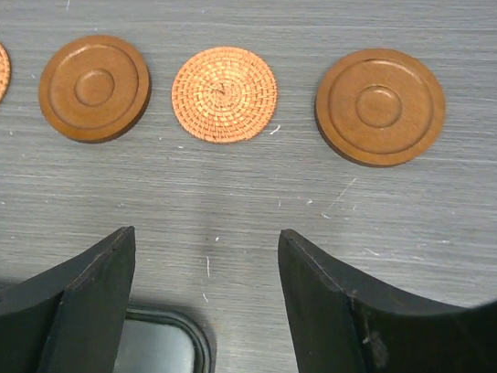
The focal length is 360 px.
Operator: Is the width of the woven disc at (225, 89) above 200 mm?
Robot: no
